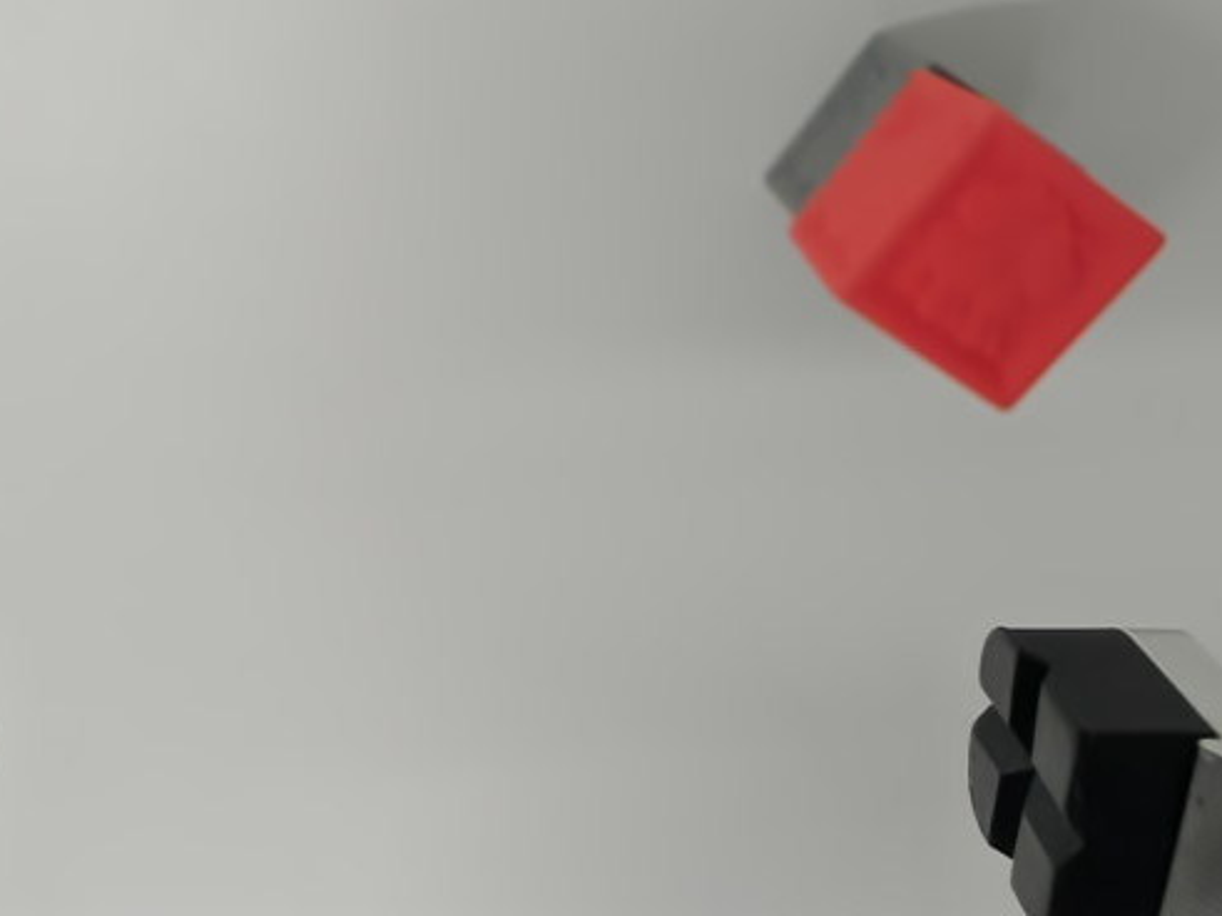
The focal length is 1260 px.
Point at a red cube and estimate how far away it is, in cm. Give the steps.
Position in the image: (976, 235)
Opposite edges: (853, 146), (1081, 332)
Apparent size = sqrt((1081 - 853)^2 + (332 - 146)^2) = 294 px
True size ≈ 7.3 cm
Distance from the camera = focal length * true size / apparent size = 1260 * 7.3 / 294 = 31.3 cm
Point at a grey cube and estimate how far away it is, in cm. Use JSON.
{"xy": [847, 128], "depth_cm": 36.5}
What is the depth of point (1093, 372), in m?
0.42
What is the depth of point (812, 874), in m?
0.49
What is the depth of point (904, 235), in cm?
29.3
